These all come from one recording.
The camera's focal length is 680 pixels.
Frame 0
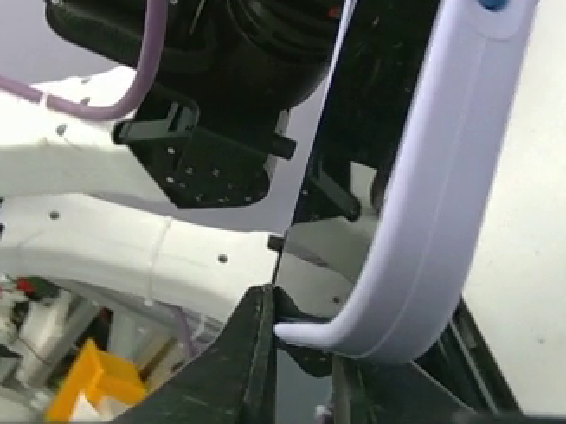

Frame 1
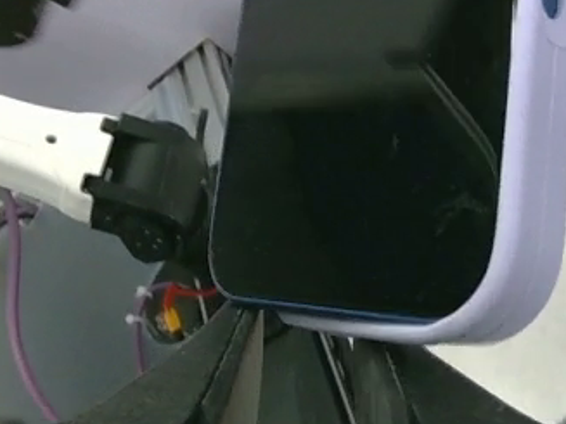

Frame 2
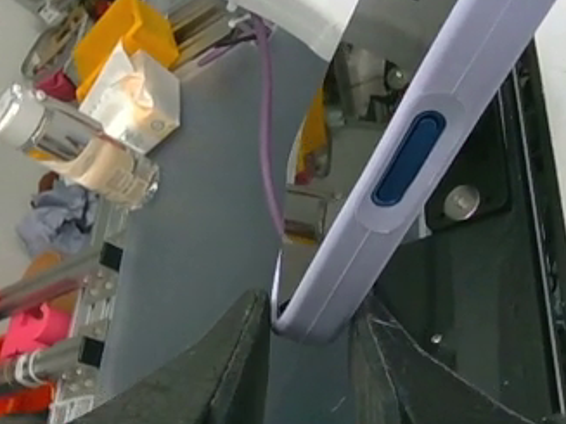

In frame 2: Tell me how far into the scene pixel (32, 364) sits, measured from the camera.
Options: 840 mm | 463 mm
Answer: 840 mm
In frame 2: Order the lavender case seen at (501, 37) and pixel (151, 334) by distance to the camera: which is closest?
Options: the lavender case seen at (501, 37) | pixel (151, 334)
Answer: the lavender case seen at (501, 37)
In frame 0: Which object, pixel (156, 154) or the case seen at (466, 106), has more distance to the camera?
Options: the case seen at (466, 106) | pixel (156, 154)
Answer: pixel (156, 154)
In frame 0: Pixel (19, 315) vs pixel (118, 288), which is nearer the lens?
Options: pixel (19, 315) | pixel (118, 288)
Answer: pixel (118, 288)
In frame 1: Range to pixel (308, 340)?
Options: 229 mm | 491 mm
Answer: 491 mm
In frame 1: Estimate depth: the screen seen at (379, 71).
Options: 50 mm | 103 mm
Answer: 103 mm
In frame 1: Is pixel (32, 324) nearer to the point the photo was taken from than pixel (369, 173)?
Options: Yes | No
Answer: No
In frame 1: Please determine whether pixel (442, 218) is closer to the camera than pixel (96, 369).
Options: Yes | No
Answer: Yes
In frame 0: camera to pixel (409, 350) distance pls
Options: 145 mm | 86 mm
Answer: 86 mm
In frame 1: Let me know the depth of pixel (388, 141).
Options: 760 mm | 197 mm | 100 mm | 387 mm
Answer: 100 mm
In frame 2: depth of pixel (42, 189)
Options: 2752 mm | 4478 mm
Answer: 2752 mm
